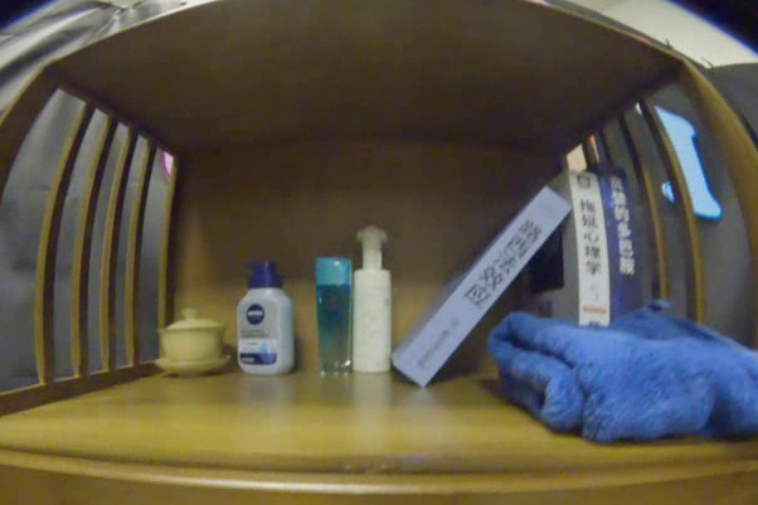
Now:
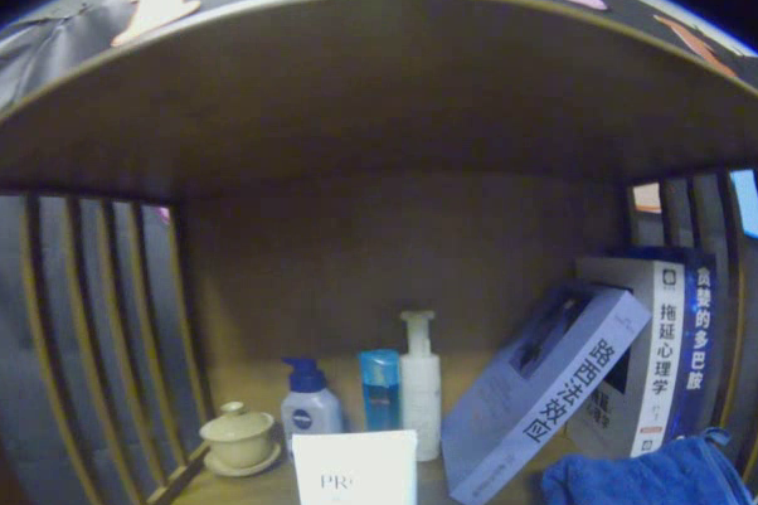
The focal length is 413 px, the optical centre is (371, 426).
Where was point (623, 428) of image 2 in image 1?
[567, 314]
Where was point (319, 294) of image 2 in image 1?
[287, 229]
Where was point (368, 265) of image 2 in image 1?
[333, 207]
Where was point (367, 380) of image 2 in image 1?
[320, 282]
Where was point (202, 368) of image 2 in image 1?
[171, 292]
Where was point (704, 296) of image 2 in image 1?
[619, 197]
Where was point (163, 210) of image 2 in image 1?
[169, 158]
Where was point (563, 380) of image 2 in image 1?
[496, 251]
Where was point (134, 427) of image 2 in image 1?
[98, 308]
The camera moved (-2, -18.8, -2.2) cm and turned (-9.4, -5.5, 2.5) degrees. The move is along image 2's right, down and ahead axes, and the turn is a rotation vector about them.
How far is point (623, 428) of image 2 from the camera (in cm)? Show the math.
Match in image 1: (567, 314)
Lens distortion: too large to triangulate
Estimated depth ≈ 33.6 cm
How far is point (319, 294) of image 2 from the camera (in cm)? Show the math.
Match in image 1: (287, 229)
Lens distortion: too large to triangulate
Estimated depth ≈ 44.7 cm
